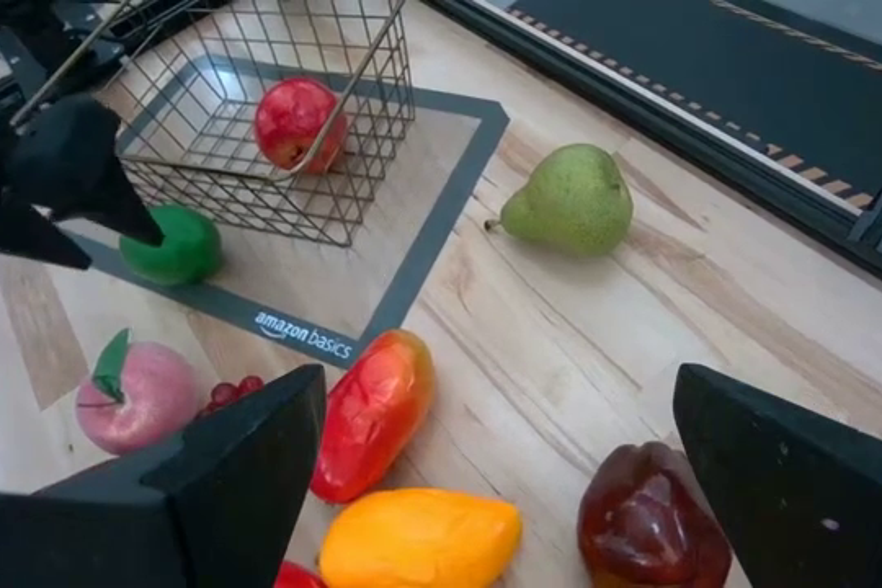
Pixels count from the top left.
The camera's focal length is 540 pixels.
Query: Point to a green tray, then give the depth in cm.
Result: not visible
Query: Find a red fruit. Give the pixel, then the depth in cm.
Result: (299, 123), 43.2 cm
